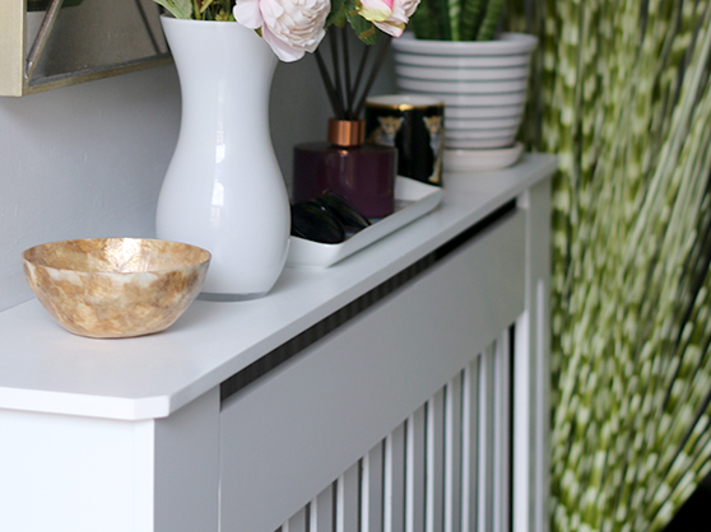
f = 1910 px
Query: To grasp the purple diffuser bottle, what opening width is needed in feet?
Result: roughly 0.3 feet
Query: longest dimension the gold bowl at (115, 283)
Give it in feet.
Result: roughly 0.4 feet
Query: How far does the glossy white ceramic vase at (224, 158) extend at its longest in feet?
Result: roughly 0.7 feet
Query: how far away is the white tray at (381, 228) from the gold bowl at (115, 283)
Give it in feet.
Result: roughly 1.3 feet
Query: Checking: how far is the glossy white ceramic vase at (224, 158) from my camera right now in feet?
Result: roughly 4.6 feet
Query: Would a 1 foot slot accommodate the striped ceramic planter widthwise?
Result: yes
